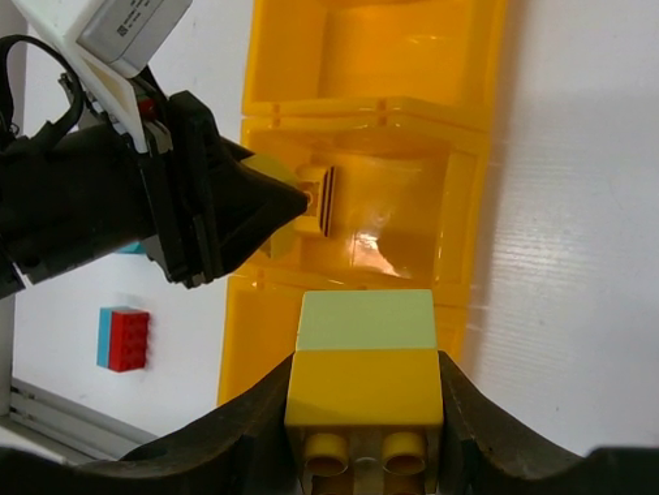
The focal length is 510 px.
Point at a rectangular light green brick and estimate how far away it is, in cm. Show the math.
Pixel: (341, 319)
Edge pixels: (300, 320), (434, 320)
Apparent size = 434 − 300 = 134 px
Physical size ≈ 3.3 cm
Distance from the camera = focal length × physical size ÷ apparent size = 510 × 3.3 ÷ 134 = 12.6 cm
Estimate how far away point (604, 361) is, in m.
0.348
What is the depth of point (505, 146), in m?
0.373
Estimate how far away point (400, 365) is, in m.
0.115
